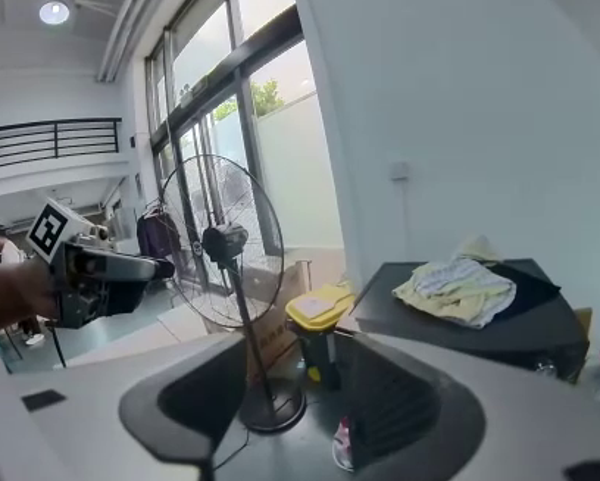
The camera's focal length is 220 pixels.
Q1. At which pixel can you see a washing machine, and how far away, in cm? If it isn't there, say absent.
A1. absent

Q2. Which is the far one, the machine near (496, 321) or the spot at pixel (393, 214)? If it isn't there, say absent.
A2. the spot at pixel (393, 214)

